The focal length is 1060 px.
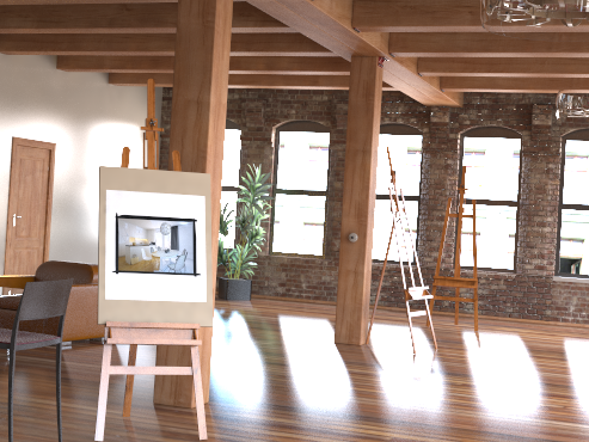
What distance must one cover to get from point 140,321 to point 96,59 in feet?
27.8

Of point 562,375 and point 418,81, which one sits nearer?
point 562,375

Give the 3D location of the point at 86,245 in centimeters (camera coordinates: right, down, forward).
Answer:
(-302, 35, 1528)

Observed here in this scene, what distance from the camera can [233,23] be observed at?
10.2 m

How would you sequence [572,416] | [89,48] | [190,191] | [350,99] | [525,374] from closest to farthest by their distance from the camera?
[190,191]
[572,416]
[525,374]
[350,99]
[89,48]

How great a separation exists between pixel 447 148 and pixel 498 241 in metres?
1.57

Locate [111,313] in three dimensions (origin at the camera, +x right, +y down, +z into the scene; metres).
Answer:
(-1.06, 0.54, 6.12)

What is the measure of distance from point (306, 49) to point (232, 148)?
5.82m

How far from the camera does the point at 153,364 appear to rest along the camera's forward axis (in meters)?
8.96

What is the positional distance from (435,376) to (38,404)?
12.5 feet

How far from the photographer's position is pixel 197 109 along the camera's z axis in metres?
7.13

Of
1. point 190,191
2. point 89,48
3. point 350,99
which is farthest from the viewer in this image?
point 89,48

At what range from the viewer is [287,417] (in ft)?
23.1

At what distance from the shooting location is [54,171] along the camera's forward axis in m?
14.3

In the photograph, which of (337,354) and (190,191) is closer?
(190,191)

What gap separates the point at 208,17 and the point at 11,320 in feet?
13.8

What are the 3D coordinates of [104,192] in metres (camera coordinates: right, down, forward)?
(-1.13, -0.17, 6.27)

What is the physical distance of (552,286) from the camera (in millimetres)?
15401

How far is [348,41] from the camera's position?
34.2ft

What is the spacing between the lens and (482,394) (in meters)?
8.55

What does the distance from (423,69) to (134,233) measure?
23.1 ft

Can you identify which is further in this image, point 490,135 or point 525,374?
point 490,135

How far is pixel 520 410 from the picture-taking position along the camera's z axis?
7.94 meters
